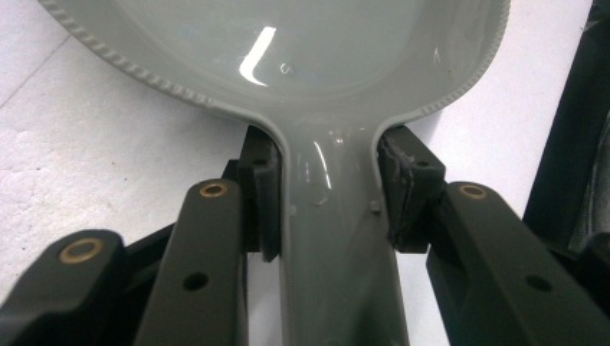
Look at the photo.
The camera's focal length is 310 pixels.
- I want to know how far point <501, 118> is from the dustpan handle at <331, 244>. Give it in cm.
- 12.4 cm
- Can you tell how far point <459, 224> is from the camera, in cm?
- 6.8 cm
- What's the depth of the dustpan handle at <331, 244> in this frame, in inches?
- 3.3 in
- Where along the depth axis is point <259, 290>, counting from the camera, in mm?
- 109 mm
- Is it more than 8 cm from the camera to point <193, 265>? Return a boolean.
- false
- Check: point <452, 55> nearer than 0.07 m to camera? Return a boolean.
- false
